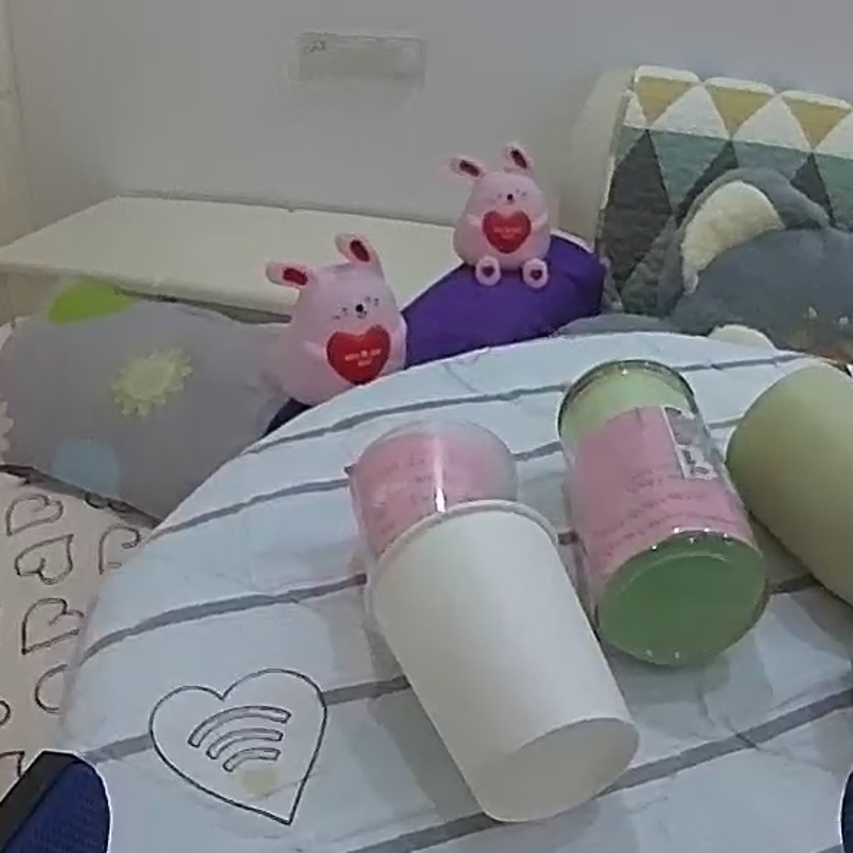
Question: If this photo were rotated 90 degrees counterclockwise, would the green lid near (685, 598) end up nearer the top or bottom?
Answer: Top.

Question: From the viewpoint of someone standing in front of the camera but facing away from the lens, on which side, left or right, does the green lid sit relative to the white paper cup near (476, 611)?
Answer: Right.

